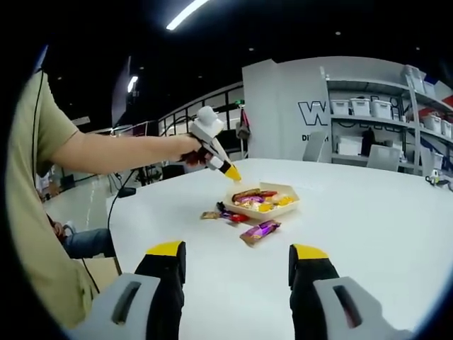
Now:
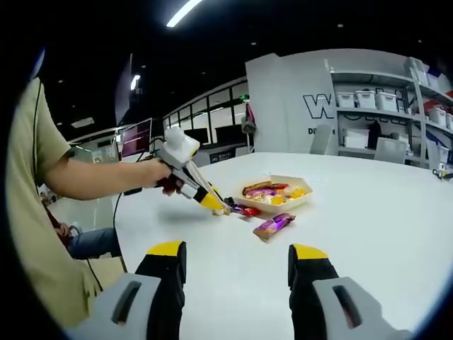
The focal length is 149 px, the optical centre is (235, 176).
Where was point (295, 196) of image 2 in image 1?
[282, 204]
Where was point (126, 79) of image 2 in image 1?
[124, 79]
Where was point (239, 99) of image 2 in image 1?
[235, 104]
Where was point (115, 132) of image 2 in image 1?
[111, 132]
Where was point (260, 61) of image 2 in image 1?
[256, 67]
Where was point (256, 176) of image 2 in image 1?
[247, 183]
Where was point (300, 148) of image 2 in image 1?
[293, 155]
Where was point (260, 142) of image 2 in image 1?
[254, 147]
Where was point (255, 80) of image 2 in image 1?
[251, 85]
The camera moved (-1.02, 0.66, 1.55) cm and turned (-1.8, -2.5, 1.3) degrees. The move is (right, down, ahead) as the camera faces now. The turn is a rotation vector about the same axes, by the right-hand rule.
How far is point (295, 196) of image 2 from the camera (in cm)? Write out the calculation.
Match in image 1: (282, 204)
Lens distortion: small
With the camera's turn undone = (282, 204) rotated by (1.8, 2.5, -1.3) degrees = (290, 198)
Parallax in x = 290 - 295 = -5 px, too small to triangulate
Estimated depth: about 35.1 cm
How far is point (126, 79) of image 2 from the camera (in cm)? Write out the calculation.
Match in image 1: (124, 79)
Lens distortion: too large to triangulate
Estimated depth: about 61.6 cm
